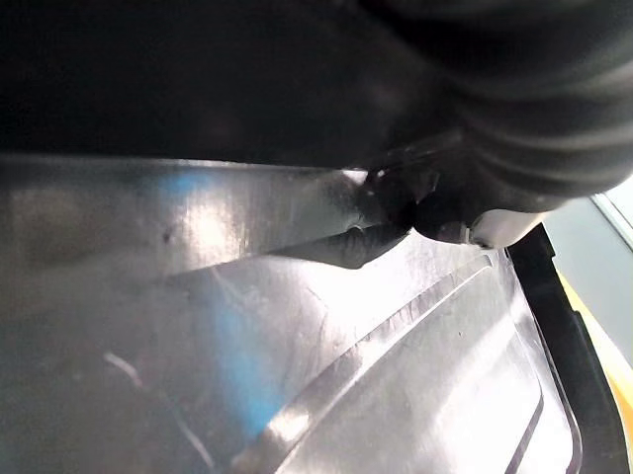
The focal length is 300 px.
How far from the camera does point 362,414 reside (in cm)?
7.5

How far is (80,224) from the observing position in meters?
0.04

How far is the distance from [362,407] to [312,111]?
0.07 m

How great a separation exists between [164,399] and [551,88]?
0.209 ft

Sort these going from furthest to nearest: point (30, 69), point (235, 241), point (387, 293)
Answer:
point (387, 293) → point (235, 241) → point (30, 69)

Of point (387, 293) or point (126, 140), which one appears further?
point (387, 293)

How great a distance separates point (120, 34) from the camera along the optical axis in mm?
31

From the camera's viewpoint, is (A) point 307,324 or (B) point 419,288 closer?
(A) point 307,324

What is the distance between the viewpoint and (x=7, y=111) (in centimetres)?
3.4

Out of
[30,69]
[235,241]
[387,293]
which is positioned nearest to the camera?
[30,69]

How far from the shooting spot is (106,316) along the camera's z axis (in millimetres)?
41

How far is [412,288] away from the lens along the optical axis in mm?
106

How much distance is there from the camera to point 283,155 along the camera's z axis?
61mm

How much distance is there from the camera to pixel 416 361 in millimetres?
99

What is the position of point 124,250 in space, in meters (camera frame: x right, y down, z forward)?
(-0.029, 0.001, 0.043)

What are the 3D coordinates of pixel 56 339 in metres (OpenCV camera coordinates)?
(-0.033, 0.012, 0.037)

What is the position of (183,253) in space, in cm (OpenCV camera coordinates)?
(-2.3, 0.1, 5.0)

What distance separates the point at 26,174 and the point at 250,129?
0.100 ft

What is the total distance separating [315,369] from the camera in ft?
0.21

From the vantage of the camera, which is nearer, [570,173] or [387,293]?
[570,173]

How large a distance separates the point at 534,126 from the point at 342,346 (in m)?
0.06

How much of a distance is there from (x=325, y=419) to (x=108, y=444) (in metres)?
0.04

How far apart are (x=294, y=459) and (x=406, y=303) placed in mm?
59
